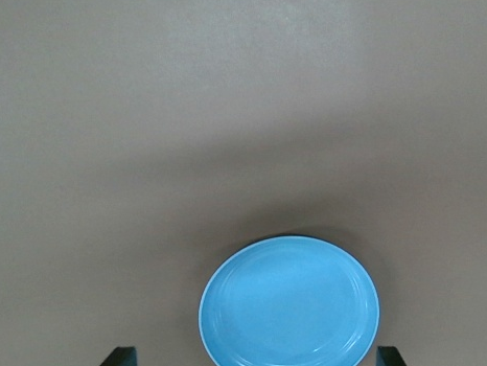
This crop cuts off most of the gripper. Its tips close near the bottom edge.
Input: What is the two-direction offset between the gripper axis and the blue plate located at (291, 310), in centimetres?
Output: Move the gripper 1.9 centimetres to the right and 8.6 centimetres down.
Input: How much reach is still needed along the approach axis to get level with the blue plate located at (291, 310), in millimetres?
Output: 291 millimetres from the fingertips.
